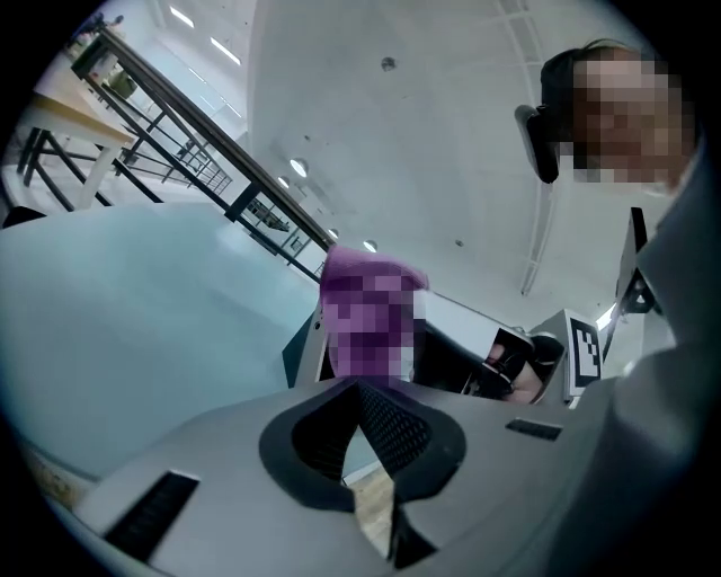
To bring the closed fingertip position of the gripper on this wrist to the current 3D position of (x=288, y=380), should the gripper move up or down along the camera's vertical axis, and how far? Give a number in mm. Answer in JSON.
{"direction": "down", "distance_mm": 44}

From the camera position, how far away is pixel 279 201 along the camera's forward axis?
0.72 metres

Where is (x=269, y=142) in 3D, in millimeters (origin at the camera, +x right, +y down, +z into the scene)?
(-2843, -4576, 3973)

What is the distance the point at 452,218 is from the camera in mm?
3212

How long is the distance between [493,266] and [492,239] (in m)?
0.82

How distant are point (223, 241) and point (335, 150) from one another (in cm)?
451.3

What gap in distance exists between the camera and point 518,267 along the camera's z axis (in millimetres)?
2865

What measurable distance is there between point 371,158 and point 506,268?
388.8cm

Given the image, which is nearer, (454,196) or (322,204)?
(454,196)

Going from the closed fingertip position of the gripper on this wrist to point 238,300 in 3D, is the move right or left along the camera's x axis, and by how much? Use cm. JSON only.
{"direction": "left", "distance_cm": 18.9}

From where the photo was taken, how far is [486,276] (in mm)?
3863

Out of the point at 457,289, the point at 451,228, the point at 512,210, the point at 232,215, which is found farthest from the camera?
the point at 457,289

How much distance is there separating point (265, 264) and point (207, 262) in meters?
0.29

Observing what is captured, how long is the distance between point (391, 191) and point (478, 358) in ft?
14.26

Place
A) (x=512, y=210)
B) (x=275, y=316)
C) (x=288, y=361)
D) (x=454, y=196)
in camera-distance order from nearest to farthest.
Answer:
(x=288, y=361) → (x=275, y=316) → (x=512, y=210) → (x=454, y=196)

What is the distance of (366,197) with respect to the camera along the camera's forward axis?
442.7cm

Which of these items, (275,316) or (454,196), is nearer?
(275,316)

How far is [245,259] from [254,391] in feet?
1.23

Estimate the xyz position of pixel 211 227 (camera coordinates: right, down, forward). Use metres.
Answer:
(-0.397, -0.164, 0.352)

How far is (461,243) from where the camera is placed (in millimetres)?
3591

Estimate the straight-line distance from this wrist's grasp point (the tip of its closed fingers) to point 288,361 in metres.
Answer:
0.12

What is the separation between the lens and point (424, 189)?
3.11 m

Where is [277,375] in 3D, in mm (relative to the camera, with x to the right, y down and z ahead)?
(-88, 93, 159)

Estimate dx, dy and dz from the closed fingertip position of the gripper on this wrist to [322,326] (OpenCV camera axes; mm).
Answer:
(-43, -18, 44)

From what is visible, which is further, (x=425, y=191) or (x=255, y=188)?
(x=425, y=191)

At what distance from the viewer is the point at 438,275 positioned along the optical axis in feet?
16.21

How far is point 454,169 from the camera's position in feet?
7.66
